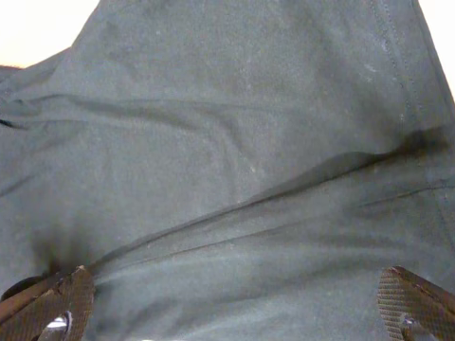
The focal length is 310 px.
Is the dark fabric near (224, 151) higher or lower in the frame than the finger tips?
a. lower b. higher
b
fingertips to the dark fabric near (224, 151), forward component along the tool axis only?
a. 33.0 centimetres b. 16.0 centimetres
b
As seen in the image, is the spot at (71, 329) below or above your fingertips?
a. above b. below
b
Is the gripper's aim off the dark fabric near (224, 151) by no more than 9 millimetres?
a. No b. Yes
a
